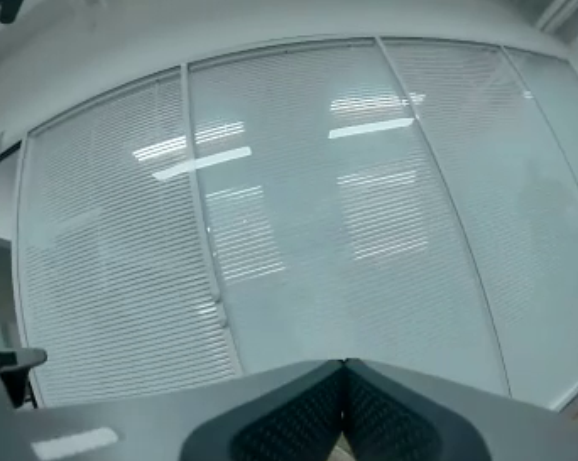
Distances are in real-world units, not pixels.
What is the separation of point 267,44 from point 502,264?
1715 mm

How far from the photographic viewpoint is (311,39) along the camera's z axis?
1.266m

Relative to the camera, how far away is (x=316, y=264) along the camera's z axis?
3.408 feet

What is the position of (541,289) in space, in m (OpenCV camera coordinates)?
(1.324, 0.324, 0.927)

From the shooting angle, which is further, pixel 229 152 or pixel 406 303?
pixel 229 152

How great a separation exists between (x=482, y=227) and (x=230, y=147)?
4.186 ft

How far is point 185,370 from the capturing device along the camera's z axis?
967 mm

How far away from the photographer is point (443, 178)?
108.1 cm

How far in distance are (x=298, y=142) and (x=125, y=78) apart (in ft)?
3.549

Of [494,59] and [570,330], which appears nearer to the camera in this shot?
[570,330]

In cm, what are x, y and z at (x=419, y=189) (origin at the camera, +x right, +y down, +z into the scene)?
(60.6, -19.5, 107.9)

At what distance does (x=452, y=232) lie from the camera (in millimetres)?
1027

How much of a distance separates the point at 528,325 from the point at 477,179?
2.700ft

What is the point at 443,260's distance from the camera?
1.004 meters

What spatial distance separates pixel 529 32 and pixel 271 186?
2.802 m

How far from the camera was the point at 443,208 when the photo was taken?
1.053 metres

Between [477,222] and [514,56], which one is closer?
[477,222]

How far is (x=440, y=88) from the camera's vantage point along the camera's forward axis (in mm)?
1202

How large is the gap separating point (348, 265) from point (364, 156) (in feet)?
1.706

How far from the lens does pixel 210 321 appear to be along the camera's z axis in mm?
1007

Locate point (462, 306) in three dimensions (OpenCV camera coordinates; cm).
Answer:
(77.0, 35.2, 95.3)
